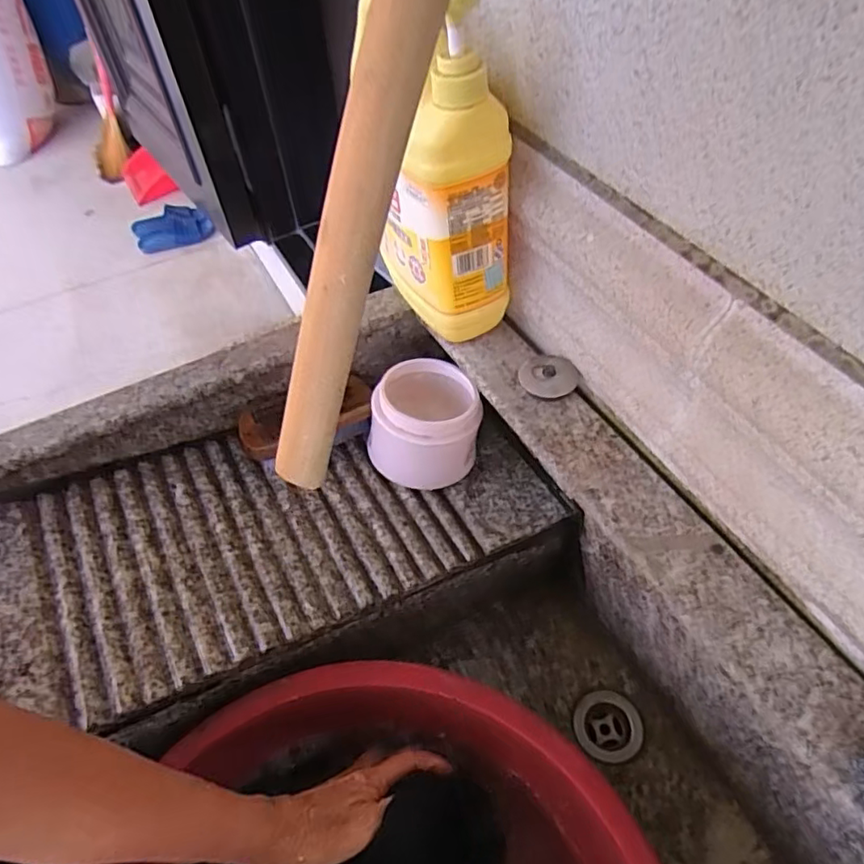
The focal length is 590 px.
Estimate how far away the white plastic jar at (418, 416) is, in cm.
52.9
